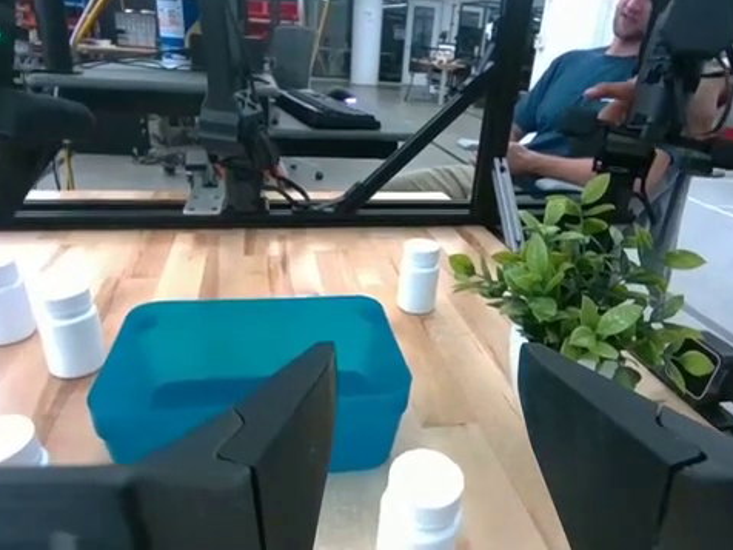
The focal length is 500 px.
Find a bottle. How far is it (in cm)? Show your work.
Position in the image: (419, 526)
Opposite edges: (383, 499), (461, 502)
Span in the image = sqrt((461 - 383)^2 + (502 - 499)^2) = 78 px
True span ≈ 3.7 cm
Distance from the camera = focal length * true span / span in the image = 500 * 3.7 / 78 = 23.7 cm
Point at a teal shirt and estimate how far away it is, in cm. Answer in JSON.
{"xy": [584, 67], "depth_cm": 120.0}
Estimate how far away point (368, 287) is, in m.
0.569
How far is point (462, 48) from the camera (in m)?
3.543
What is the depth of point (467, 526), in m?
0.296
